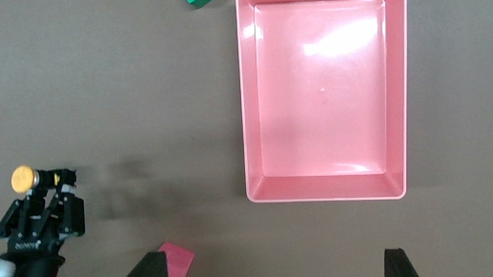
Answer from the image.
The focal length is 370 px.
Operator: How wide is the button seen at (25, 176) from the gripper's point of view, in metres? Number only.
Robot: 0.038
